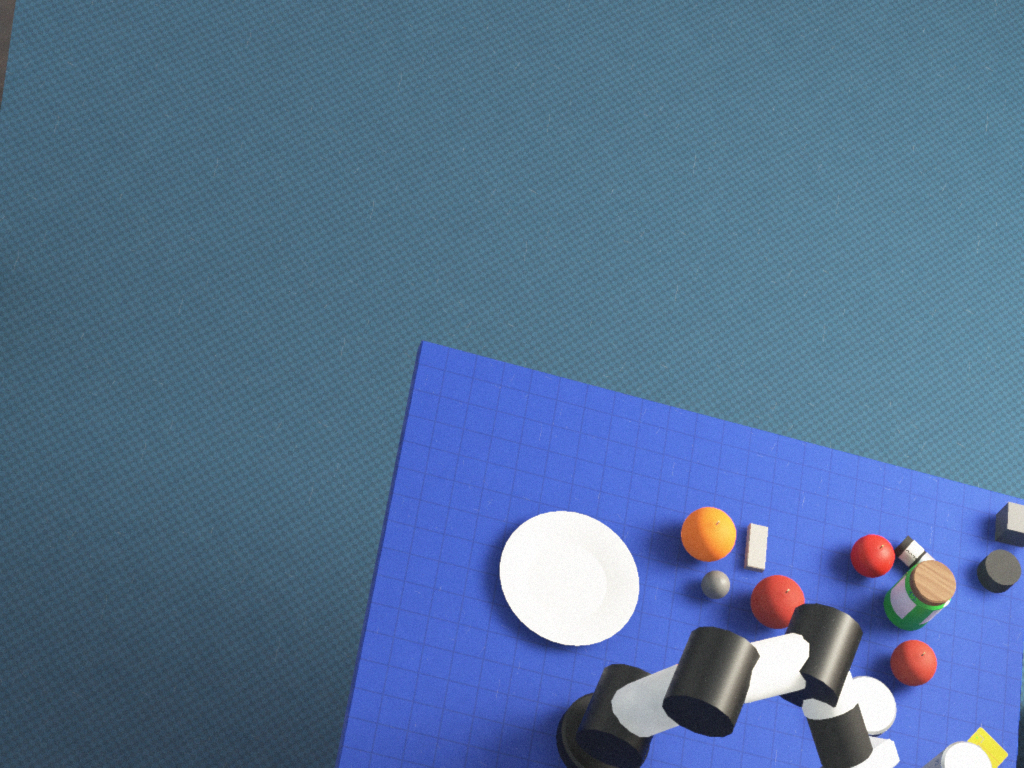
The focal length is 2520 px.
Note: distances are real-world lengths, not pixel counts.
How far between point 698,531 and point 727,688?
0.456 meters

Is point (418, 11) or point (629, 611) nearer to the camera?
point (629, 611)

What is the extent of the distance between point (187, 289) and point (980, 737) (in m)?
1.587

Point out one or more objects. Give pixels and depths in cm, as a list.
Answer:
- ball [715, 584]: 346.8 cm
- battery [911, 552]: 357.8 cm

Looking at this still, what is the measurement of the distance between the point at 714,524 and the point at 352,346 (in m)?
1.058

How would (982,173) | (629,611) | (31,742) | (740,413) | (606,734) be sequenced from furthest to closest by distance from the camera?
1. (982,173)
2. (740,413)
3. (31,742)
4. (629,611)
5. (606,734)

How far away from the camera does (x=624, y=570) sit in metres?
3.469

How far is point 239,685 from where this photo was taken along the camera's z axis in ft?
13.148

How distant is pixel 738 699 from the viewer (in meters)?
3.056

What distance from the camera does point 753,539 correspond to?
11.622ft

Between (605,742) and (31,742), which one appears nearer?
(605,742)

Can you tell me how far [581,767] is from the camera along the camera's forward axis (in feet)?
10.829

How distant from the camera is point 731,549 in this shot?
3496mm

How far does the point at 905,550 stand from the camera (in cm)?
357.9

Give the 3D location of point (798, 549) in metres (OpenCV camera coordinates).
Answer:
(0.406, 0.234, 3.569)

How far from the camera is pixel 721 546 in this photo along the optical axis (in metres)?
3.472

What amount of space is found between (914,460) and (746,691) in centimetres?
153.1

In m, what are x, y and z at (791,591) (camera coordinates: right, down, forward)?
(0.383, 0.285, 3.458)
